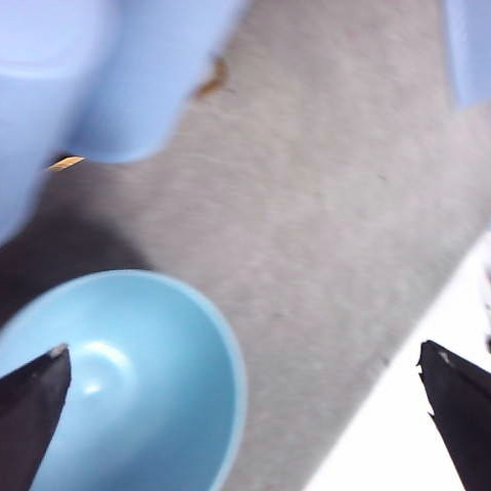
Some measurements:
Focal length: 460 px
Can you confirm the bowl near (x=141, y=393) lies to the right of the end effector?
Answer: no
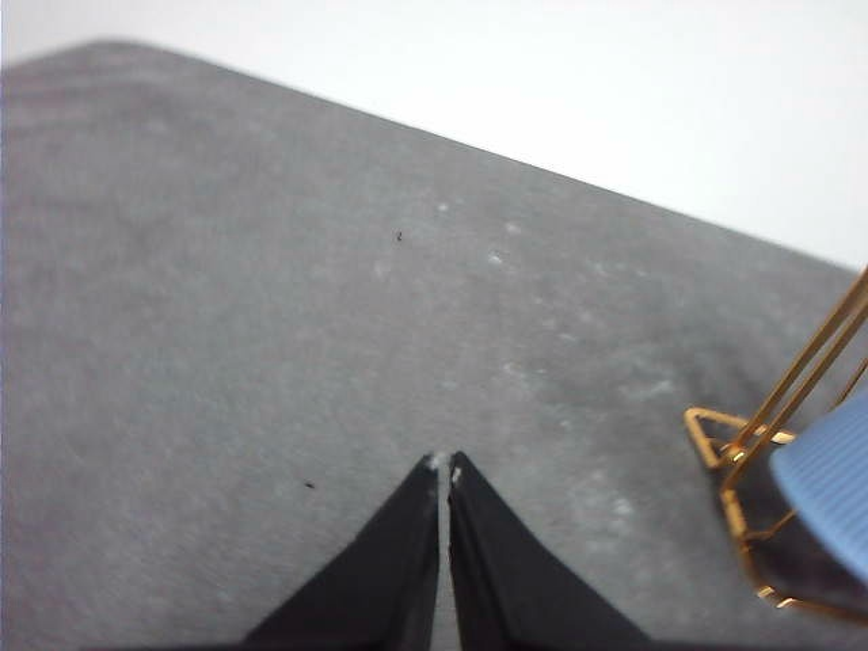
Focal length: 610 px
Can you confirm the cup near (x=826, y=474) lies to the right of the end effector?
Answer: yes
